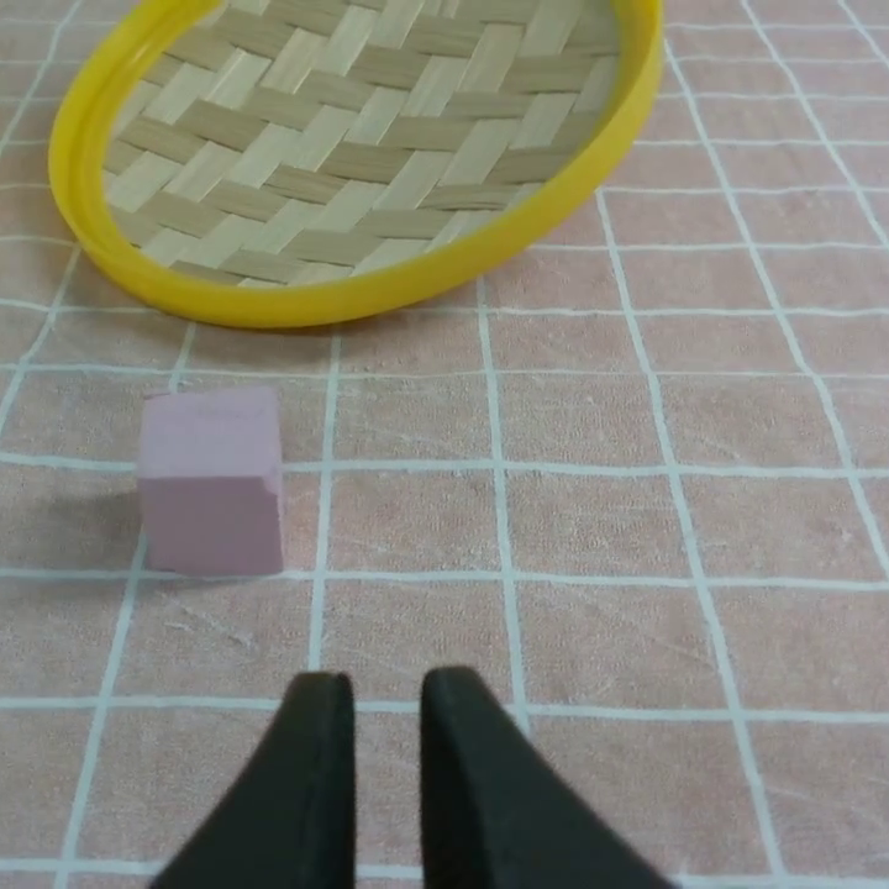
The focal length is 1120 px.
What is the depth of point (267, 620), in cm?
28.5
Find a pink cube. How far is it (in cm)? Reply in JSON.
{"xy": [211, 430], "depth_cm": 28.6}
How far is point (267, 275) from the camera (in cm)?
38.2
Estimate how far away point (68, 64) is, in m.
0.530
